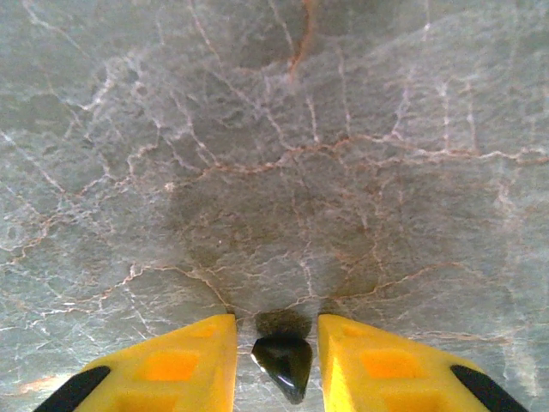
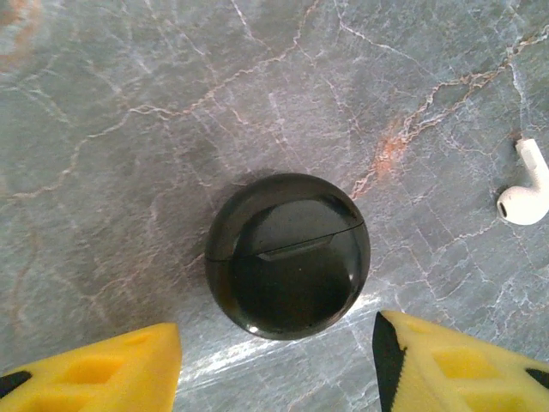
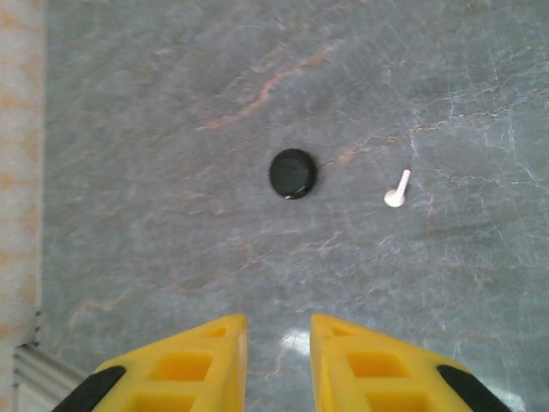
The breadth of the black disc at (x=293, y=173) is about 1.9in.
